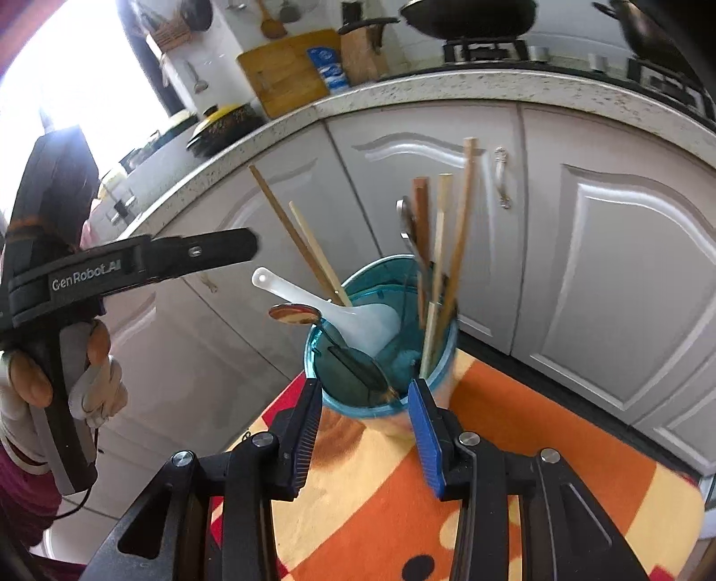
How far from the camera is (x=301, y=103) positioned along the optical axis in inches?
26.62

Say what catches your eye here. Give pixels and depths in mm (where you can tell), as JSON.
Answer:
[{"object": "knife block", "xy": [362, 53]}, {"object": "orange patterned cloth", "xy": [567, 432], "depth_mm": 196}, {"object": "blue glass holder", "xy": [432, 381]}, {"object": "cutting board", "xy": [286, 75]}, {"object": "white plastic spatula", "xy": [339, 313], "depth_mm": 227}]

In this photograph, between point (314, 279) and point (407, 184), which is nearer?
point (407, 184)

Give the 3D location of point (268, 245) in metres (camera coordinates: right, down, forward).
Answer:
(-0.212, -0.164, 0.596)

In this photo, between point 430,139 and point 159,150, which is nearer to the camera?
point 430,139

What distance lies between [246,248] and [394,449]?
0.756 feet

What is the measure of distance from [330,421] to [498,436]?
186mm

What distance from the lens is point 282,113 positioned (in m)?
0.666

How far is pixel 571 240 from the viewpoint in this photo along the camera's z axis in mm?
331

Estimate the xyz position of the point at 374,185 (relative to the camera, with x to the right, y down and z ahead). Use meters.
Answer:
(0.034, -0.314, 0.604)

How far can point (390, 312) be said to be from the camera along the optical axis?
24.2 cm

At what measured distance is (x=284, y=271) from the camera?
656 millimetres

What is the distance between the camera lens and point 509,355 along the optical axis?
0.733 m

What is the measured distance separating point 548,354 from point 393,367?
0.549 m

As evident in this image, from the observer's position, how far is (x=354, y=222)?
734 millimetres

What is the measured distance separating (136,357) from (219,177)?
429 mm

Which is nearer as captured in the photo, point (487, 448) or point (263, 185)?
point (487, 448)

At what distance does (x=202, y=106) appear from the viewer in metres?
0.674
